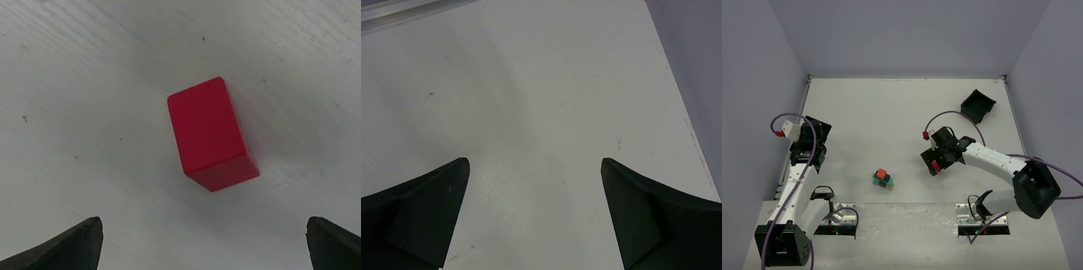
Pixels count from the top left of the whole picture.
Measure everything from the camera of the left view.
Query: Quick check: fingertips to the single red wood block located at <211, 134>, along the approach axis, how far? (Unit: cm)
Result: 2.8 cm.
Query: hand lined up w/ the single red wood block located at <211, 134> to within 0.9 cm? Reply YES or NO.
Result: NO
